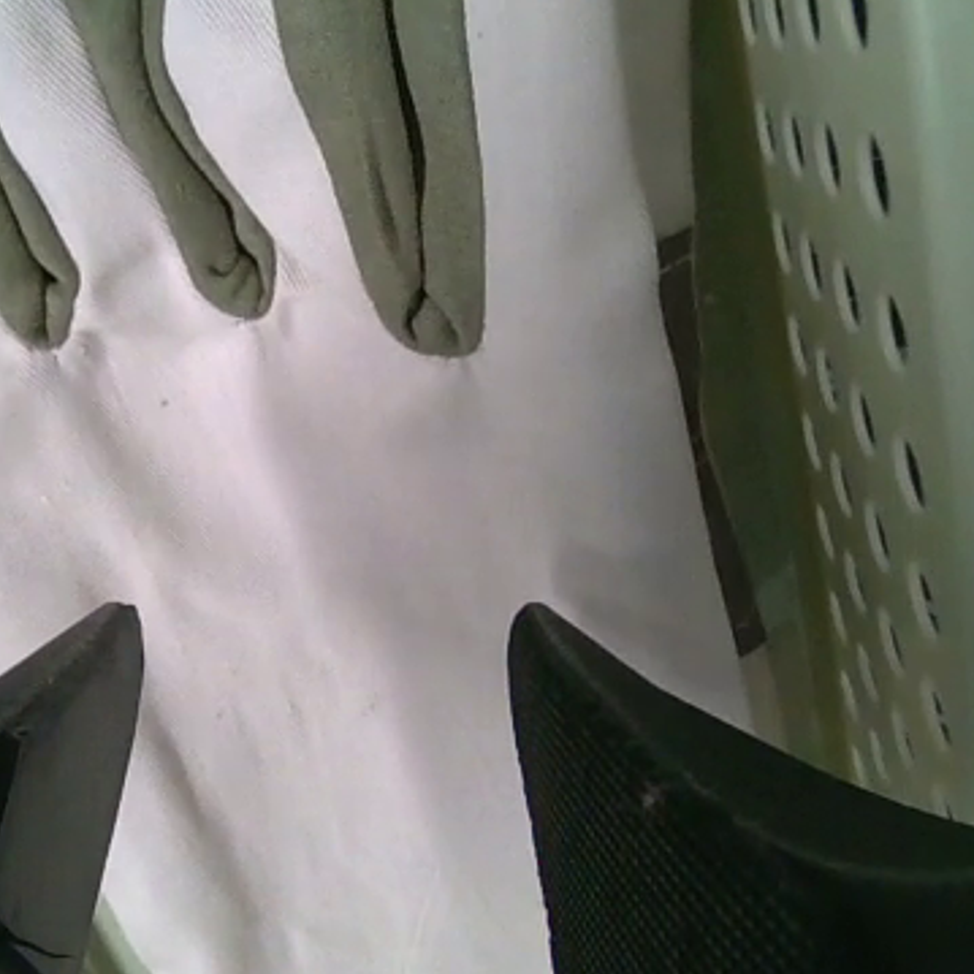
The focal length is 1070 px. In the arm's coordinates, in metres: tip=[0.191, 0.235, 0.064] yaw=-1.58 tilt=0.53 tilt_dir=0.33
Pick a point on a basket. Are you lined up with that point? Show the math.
Basket: at (885, 421)
Where the gripper would land: (355, 557)
Gap right in the picture ≈ 0.063 m
Gap up in the picture ≈ 0.040 m
Picture right, in the arm's axes = (cos(yaw), sin(yaw)) = (cos(-1.58), sin(-1.58)) = (-0.009, -1.000)
Picture up, in the arm's axes = (-sin(yaw), cos(yaw)) = (1.000, -0.009)
Move = gap right × picture right + gap up × picture up = 0.063 × (-0.009, -1.000) + 0.040 × (1.000, -0.009) = (0.039, -0.063) m
New position = tip + move = (0.191, 0.235) + (0.039, -0.063) = (0.230, 0.172) m
Length of the move = √(0.039² + (-0.063)²) = 0.074 m
Lined up (within 0.02 m)? 0.074 ≥ 0.02, so no
